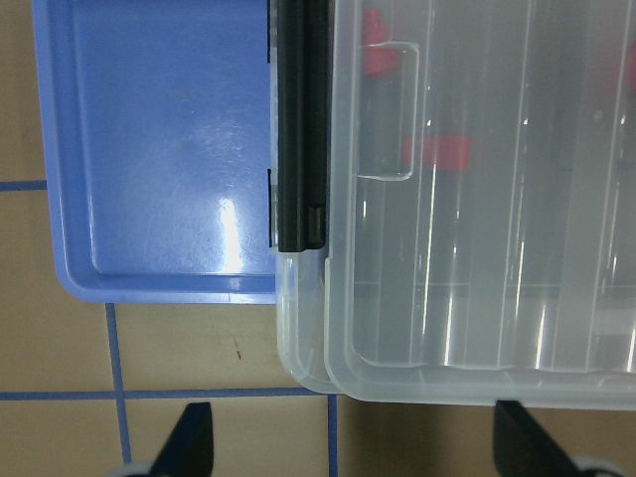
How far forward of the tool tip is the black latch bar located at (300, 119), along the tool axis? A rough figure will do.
approx. 15 centimetres
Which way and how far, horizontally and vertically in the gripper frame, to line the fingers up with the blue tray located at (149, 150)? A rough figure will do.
left 19 centimetres and up 12 centimetres
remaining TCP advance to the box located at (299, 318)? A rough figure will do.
approx. 16 centimetres
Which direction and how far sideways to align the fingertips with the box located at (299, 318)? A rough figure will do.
left 3 centimetres
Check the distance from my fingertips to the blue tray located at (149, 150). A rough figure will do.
approx. 39 centimetres
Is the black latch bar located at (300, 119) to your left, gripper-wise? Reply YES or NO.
YES
